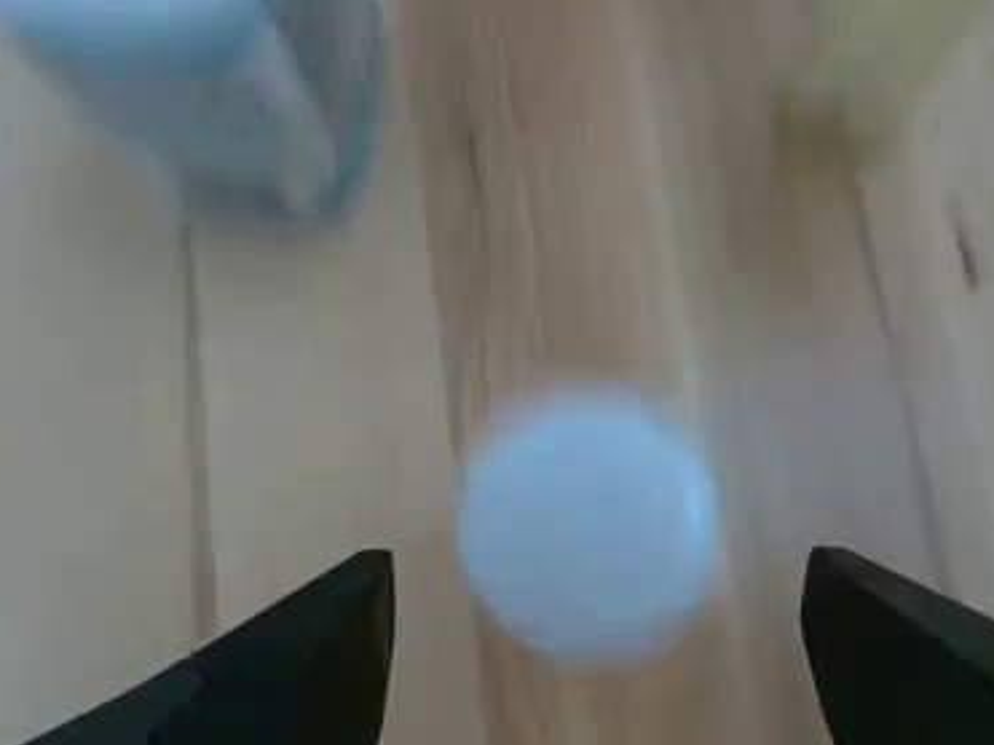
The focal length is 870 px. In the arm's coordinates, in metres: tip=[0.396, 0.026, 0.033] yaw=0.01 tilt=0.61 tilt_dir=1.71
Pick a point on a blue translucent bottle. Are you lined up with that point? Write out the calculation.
Blue translucent bottle: pixel (218, 46)
Where the gripper would land if lowered vertically: (602, 590)
Error right in the picture ≈ -0.048 m
Error up in the picture ≈ 0.069 m
Picture right, in the arm's axes = (cos(yaw), sin(yaw)) = (cos(0.01), sin(0.01)) = (1.000, 0.010)
Picture up, in the arm's axes = (-sin(yaw), cos(yaw)) = (-0.010, 1.000)
Move = error right × picture right + error up × picture up = -0.048 × (1.000, 0.010) + 0.069 × (-0.010, 1.000) = (-0.049, 0.069) m
Goal = tip + move = (0.396, 0.026) + (-0.049, 0.069) = (0.347, 0.095) m
Length of the move = √((-0.049)² + 0.069²) = 0.085 m
Lined up (within 0.02 m)? 0.085 ≥ 0.02, so no
